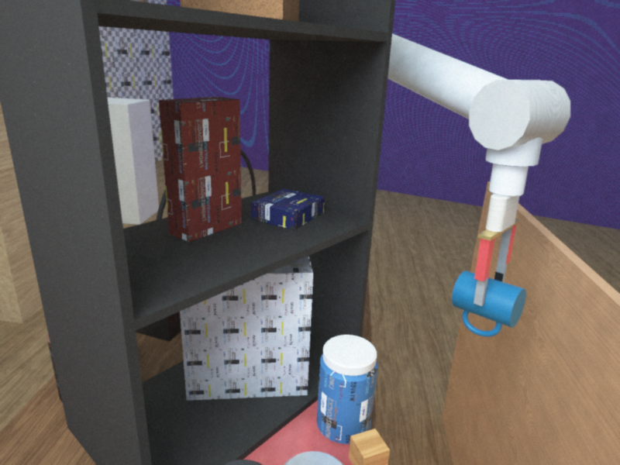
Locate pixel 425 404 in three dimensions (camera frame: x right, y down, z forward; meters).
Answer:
(0.418, 0.620, 1.605)

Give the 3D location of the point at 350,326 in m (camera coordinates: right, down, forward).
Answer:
(0.066, 0.152, 0.716)

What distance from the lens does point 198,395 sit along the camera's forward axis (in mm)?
640

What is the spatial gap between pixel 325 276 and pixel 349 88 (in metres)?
0.29

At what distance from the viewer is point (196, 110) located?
50.6 cm

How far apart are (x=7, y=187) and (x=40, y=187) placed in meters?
1.70

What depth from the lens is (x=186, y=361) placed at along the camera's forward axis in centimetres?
61.7

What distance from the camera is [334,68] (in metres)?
0.61

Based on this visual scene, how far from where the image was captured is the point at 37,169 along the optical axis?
421 millimetres

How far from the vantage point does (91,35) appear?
297 mm

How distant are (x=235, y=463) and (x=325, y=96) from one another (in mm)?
474

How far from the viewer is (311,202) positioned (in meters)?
0.63

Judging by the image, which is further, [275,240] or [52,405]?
[52,405]

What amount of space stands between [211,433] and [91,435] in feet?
0.47

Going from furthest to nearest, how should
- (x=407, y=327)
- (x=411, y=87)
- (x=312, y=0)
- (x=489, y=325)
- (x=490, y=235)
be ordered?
(x=407, y=327) > (x=489, y=325) > (x=411, y=87) > (x=490, y=235) > (x=312, y=0)

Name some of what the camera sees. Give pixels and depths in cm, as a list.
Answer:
- block (368, 449): 54.4 cm
- box (287, 208): 60.0 cm
- jar (346, 387): 55.3 cm

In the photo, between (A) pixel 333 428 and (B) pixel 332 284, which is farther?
(B) pixel 332 284

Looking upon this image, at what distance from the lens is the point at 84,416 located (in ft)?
1.74
